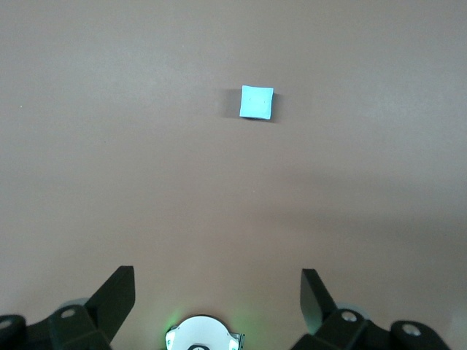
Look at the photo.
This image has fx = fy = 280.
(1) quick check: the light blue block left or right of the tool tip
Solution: right
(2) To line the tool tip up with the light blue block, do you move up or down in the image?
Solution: up
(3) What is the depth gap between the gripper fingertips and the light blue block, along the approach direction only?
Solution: 0.404 m
